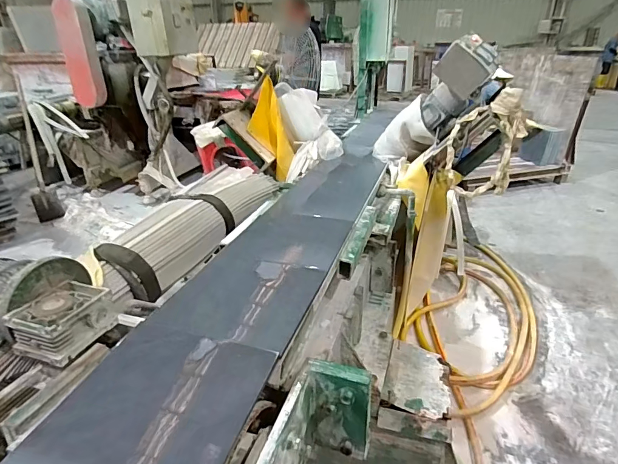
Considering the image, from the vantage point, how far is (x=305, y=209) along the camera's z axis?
2122 mm

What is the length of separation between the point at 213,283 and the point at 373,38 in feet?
7.28

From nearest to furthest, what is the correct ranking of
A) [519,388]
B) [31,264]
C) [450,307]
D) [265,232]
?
[31,264] → [265,232] → [519,388] → [450,307]

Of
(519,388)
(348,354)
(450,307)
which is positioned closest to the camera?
(348,354)

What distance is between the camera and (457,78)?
1.42 meters

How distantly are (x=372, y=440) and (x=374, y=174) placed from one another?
1.20m

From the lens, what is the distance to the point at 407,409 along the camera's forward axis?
3.641ft

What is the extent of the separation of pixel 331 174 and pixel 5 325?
4.958ft

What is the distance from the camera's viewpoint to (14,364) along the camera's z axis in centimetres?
92.2

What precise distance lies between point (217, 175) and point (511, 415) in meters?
1.52

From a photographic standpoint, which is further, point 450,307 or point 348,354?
point 450,307

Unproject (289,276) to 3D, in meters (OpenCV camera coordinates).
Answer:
(-0.048, 0.111, 1.014)

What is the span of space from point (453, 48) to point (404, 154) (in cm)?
50.3

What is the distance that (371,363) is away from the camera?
122.5 cm

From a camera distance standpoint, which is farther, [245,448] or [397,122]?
[397,122]

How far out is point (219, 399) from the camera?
2.216ft

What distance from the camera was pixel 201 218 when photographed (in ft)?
4.67

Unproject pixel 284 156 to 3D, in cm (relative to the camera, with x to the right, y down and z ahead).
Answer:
(-11.6, -35.9, 189.2)

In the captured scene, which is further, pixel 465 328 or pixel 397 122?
pixel 465 328

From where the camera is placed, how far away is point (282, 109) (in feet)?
5.98

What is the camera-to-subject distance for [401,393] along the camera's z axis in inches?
45.21

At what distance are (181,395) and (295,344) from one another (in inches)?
8.98

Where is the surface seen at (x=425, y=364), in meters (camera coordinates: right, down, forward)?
(0.368, 0.419, 1.265)
